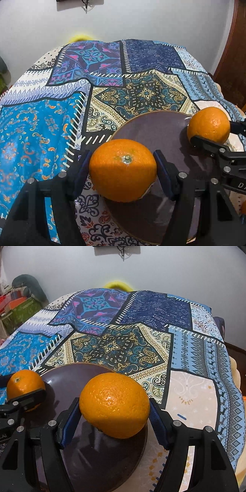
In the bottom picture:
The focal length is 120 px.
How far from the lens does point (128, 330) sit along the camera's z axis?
24.4 cm

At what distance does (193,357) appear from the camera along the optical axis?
215 millimetres

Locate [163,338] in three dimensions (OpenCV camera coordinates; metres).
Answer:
(0.088, -0.067, 0.238)

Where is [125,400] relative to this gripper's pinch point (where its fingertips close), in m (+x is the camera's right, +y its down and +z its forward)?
(0.011, -0.016, -0.043)

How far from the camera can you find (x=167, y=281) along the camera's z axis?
79.2 cm

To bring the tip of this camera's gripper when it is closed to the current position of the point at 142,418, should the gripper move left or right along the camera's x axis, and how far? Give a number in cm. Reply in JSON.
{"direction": "right", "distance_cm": 2.5}

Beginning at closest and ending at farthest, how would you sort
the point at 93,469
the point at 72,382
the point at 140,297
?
the point at 93,469, the point at 72,382, the point at 140,297

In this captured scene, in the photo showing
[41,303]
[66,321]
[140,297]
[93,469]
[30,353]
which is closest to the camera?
[93,469]

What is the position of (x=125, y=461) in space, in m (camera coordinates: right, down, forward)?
(0.004, 0.095, 0.093)

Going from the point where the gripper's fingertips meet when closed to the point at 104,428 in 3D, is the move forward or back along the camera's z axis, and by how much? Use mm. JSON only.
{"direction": "back", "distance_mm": 45}

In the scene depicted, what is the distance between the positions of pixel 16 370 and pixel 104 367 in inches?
8.42

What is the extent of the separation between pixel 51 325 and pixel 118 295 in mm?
249

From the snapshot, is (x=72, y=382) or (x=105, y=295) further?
(x=105, y=295)

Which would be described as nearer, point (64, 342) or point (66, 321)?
point (64, 342)

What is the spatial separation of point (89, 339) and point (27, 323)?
0.935ft

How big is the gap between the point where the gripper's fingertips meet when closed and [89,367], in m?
0.073

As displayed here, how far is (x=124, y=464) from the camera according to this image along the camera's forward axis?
0.090 meters

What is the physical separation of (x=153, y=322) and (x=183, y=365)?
0.424 ft

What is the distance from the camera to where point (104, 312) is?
318 mm

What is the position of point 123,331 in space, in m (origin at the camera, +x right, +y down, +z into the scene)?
(0.002, -0.083, 0.248)

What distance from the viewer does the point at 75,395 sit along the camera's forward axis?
15.1 centimetres

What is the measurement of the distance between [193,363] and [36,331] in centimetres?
41.3

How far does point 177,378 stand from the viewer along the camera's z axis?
0.178 m

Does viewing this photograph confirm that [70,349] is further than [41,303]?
No

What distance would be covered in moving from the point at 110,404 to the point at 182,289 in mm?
1208

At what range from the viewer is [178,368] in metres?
0.196

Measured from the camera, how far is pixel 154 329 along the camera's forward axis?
25.2 cm
